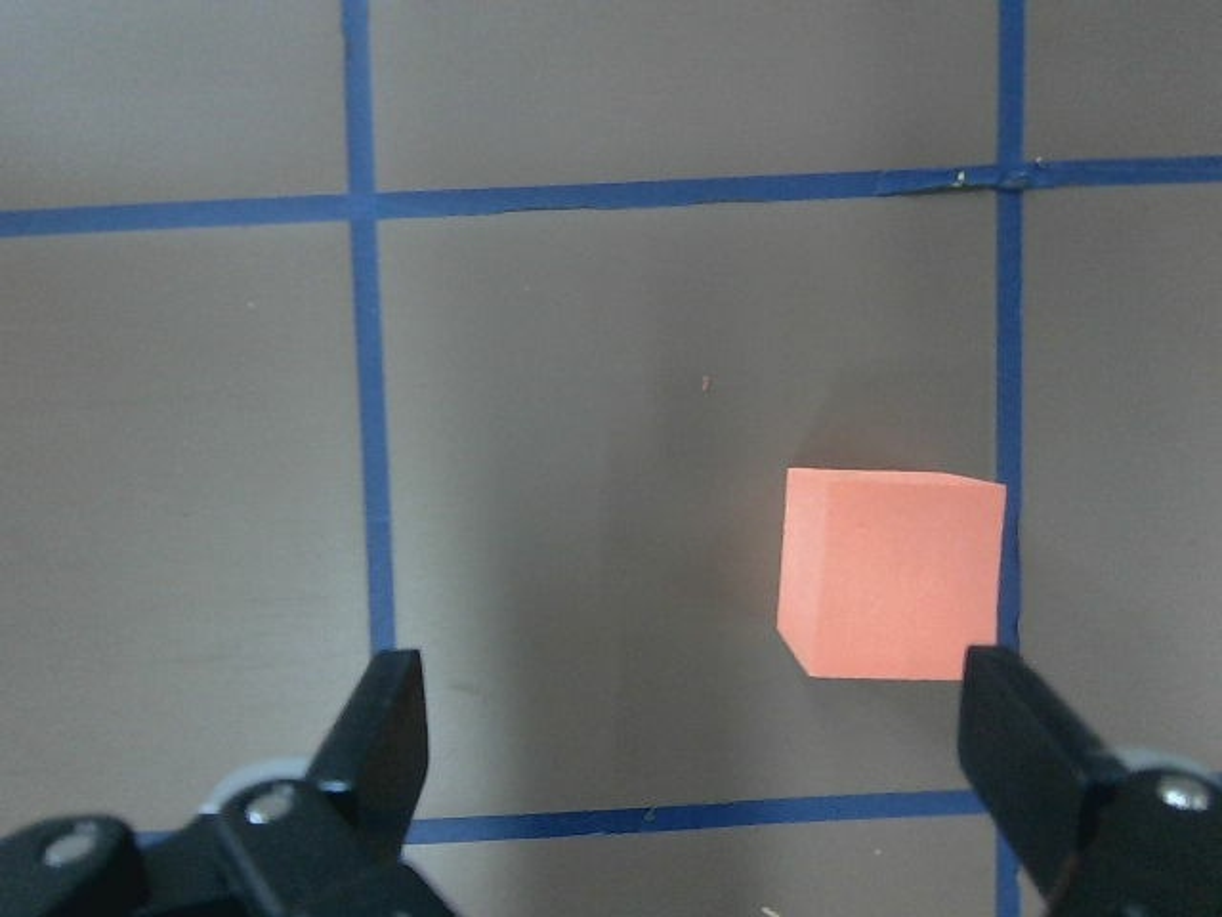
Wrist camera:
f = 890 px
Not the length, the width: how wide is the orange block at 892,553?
roughly 7.6 centimeters
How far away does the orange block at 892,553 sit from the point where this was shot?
Around 28.7 centimeters.
